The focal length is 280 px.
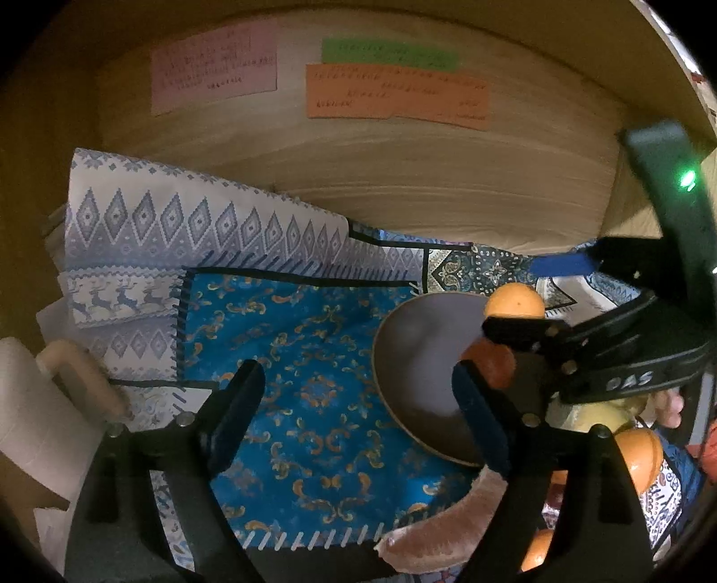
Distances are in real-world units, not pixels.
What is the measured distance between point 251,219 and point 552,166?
0.393m

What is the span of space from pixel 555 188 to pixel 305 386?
1.379 ft

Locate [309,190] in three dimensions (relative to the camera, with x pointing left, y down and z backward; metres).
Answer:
(0.054, -0.108, -0.287)

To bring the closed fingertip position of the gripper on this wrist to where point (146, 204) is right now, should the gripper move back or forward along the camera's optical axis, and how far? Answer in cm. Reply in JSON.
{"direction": "back", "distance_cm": 2.3}

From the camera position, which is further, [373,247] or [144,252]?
[373,247]

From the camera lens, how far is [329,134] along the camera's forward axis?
9.96 inches

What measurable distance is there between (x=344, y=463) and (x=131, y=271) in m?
0.187

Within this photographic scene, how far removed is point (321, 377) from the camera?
0.219 m

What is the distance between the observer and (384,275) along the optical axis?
309mm

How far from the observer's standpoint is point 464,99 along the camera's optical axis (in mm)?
239

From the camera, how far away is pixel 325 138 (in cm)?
25.5

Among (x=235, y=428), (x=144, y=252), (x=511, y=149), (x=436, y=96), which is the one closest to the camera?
(x=235, y=428)

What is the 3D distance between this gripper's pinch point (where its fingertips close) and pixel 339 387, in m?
0.096

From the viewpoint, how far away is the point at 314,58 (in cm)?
20.0

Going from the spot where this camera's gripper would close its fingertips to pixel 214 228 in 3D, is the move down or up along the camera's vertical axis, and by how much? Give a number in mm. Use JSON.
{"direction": "up", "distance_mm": 70}

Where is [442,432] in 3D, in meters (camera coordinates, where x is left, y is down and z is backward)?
(-0.061, 0.104, -0.176)

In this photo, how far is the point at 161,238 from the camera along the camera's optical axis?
12.3cm

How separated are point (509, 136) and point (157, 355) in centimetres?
43.4

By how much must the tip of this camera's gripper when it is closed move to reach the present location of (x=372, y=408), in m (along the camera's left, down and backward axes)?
(-0.011, 0.060, -0.075)

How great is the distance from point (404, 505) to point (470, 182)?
337 millimetres

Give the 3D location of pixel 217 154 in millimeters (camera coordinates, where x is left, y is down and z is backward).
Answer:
(151, -144, -241)

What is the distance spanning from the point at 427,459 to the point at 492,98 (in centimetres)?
37.0

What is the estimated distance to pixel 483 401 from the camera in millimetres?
76

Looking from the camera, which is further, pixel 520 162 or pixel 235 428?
pixel 520 162

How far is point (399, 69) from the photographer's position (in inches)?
8.51

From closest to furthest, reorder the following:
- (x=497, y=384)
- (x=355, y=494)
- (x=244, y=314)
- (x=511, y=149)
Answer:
(x=355, y=494) → (x=497, y=384) → (x=244, y=314) → (x=511, y=149)

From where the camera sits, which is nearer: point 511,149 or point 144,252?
point 144,252
